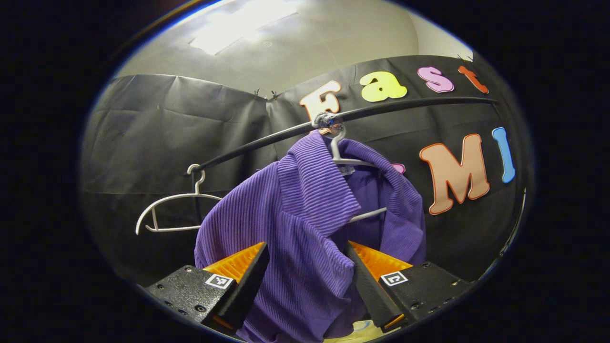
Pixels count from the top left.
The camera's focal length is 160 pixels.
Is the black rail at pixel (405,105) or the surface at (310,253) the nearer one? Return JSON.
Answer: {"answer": "surface at (310,253)"}
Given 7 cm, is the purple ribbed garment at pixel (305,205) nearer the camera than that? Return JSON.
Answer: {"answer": false}
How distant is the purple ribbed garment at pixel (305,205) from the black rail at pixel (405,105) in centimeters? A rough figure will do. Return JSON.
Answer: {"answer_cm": 23}
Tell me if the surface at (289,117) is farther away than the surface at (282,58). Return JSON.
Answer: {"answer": false}
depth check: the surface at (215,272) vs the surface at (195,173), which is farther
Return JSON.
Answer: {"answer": "surface at (195,173)"}
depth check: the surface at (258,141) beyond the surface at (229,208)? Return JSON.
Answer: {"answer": true}
